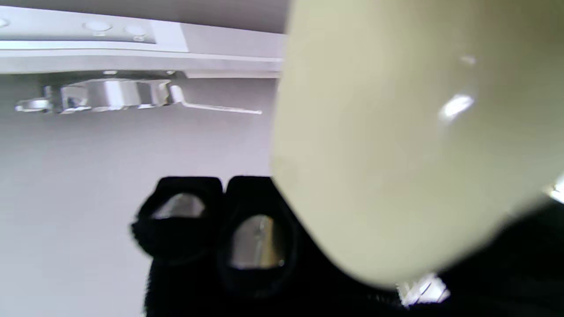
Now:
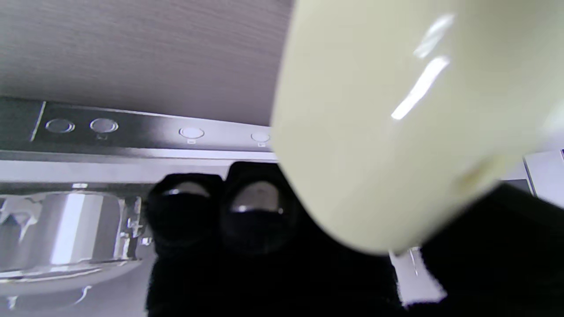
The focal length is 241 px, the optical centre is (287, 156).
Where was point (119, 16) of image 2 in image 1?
out of view
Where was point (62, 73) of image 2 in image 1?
out of view
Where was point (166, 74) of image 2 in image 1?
out of view
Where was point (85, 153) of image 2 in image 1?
out of view
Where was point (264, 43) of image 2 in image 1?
out of view
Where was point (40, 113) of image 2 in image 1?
out of view
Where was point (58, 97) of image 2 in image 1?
out of view
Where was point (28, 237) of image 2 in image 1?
out of view
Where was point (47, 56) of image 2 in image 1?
out of view
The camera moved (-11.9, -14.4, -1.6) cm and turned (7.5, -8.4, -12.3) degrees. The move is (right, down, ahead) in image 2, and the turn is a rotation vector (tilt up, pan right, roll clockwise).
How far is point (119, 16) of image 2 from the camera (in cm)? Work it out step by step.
Match in image 1: out of view, so can't triangulate
Depth ≈ 15.6 cm
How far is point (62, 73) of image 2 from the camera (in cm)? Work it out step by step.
Match in image 1: out of view, so can't triangulate
Depth ≈ 22.2 cm
